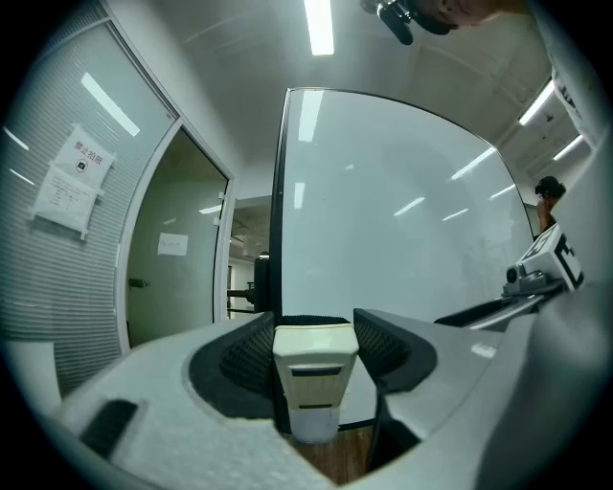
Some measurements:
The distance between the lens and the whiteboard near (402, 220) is 9 in.
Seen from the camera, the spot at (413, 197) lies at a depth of 10 in.
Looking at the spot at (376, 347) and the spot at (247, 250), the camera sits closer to the spot at (376, 347).
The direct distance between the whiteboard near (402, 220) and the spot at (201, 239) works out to 64 in.
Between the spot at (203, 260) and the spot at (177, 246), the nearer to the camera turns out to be the spot at (177, 246).
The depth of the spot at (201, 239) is 50 in.
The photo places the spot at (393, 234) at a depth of 9 in.
